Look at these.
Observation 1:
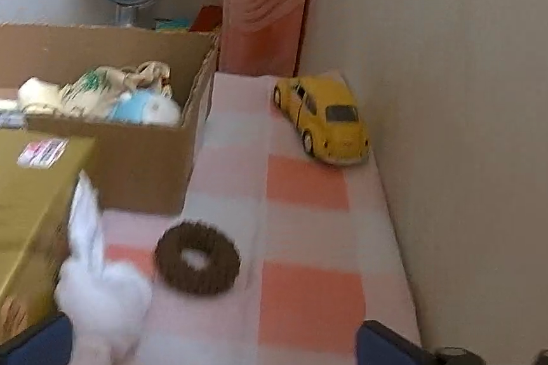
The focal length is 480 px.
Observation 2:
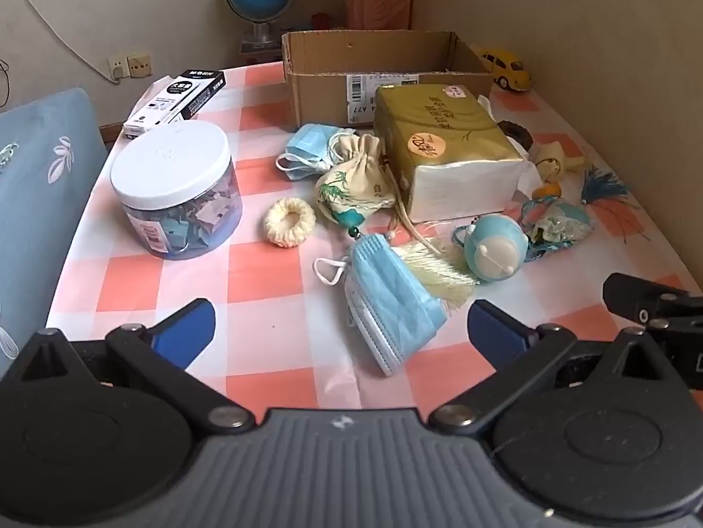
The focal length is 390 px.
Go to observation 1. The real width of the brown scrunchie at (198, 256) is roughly 46 millimetres.
